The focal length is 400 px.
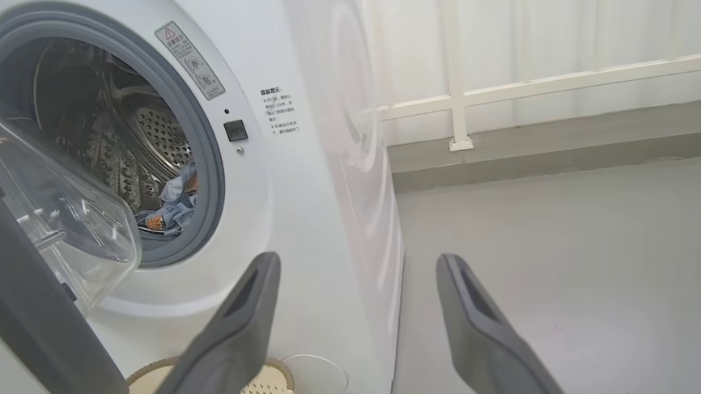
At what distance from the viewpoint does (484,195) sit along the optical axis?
1.166 meters

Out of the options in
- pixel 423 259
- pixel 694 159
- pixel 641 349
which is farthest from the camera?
pixel 694 159

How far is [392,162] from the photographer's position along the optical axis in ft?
4.406

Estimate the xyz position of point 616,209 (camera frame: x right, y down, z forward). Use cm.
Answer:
(64.2, 3.1, 96.3)

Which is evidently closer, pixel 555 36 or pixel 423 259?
pixel 423 259

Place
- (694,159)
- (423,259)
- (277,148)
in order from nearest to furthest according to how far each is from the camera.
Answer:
(277,148)
(423,259)
(694,159)

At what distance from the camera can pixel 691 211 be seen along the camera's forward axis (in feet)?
2.929

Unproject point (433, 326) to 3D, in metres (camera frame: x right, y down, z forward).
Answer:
(0.156, 0.248, 0.744)

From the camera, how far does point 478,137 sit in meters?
1.398

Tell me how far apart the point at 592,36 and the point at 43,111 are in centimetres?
134.5

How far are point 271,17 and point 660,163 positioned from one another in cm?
120.2

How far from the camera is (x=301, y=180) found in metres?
0.438

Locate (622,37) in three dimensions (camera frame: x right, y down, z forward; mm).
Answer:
(780, -459, 1176)

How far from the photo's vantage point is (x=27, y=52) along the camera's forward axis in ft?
1.572

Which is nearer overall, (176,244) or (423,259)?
(176,244)

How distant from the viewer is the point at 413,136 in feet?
4.687

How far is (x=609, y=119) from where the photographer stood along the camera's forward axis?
4.266 feet

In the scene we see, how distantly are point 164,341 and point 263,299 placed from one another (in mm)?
617

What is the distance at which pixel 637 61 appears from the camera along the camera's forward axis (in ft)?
3.919

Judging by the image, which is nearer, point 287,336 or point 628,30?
point 287,336

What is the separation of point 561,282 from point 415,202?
1.698 ft

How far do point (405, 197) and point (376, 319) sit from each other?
0.730 m

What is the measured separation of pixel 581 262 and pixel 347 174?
23.88 inches
